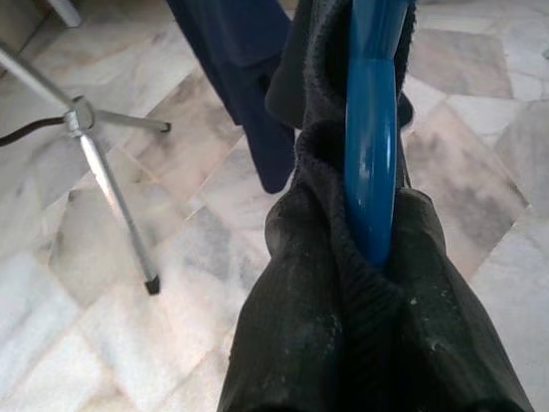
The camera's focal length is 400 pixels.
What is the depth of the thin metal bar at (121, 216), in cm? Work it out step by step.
Actual size ~ 31.9 cm
Edges: (82, 131), (152, 281)
Size in the image = sqrt((152 - 82)**2 + (281 - 131)**2) = 166 px
Distance from the camera = focal length * actual size / size in the image = 400 * 31.9 / 166 = 76.9 cm
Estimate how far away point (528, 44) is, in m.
1.060
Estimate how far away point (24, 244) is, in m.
0.917
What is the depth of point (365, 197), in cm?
6.7
